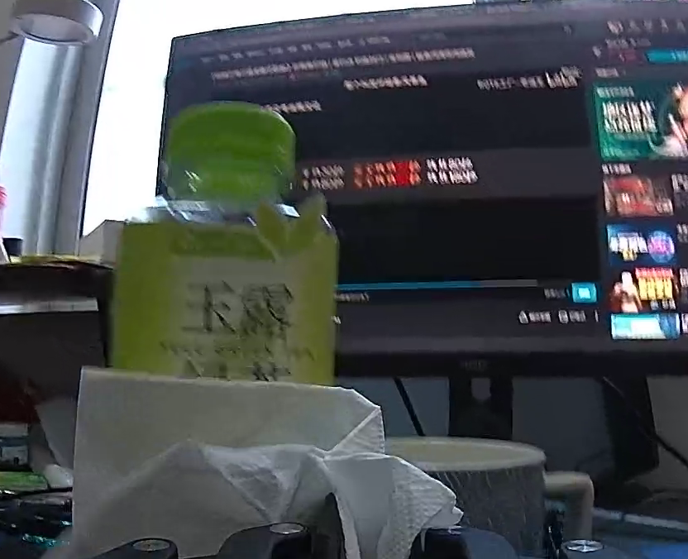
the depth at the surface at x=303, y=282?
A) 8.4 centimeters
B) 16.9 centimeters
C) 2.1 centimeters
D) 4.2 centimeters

B) 16.9 centimeters

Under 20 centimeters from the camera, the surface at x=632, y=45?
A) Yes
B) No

B) No

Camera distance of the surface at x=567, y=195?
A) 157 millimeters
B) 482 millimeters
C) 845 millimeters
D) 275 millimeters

B) 482 millimeters

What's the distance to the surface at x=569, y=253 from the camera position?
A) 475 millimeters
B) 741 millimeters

A) 475 millimeters

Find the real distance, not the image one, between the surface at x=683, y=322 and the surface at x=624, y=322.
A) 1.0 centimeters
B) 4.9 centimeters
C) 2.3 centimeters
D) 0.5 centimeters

B) 4.9 centimeters

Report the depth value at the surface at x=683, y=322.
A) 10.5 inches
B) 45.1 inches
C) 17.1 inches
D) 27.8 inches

C) 17.1 inches

